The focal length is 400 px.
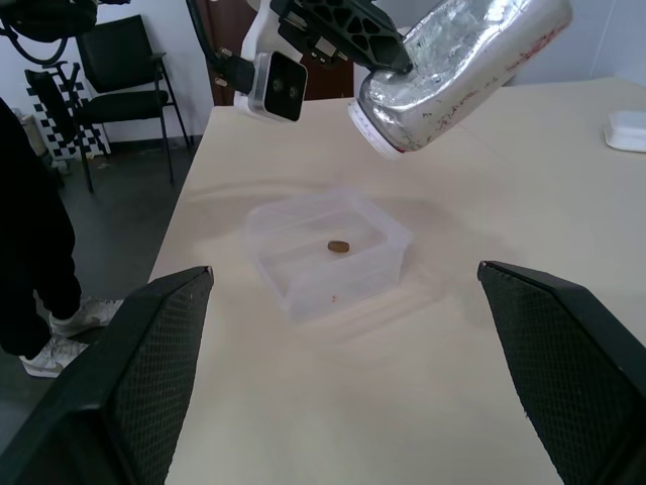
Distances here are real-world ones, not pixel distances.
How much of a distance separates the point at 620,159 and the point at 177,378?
558mm

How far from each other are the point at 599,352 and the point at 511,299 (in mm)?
27

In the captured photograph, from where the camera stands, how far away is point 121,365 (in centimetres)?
5.8

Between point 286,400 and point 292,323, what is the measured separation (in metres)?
0.060

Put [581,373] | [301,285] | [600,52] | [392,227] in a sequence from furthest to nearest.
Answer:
[600,52] → [392,227] → [301,285] → [581,373]

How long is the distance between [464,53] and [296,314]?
0.187 meters

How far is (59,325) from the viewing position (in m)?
1.139

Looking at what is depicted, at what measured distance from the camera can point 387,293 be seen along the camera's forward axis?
0.294m

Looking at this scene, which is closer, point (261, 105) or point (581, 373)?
point (581, 373)

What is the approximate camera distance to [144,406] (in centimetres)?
6.2

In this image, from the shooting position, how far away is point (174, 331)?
7.5 cm

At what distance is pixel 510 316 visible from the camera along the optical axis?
0.290ft

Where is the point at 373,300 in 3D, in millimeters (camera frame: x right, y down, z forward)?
(41, 42, 290)

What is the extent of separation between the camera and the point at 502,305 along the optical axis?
9.2 cm

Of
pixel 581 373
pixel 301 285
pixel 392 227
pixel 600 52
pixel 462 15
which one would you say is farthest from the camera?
pixel 600 52

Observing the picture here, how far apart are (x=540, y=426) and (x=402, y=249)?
225 millimetres

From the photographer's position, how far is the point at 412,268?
1.027 ft

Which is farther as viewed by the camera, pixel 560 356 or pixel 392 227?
pixel 392 227

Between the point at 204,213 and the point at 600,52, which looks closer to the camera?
the point at 204,213

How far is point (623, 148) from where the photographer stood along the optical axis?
1.575 ft

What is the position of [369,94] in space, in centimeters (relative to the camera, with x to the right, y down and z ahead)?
(2.9, -8.2, 22.2)

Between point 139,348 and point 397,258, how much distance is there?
24.9 centimetres

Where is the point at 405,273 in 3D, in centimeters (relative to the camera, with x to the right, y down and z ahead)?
(6.8, 2.4, 31.0)
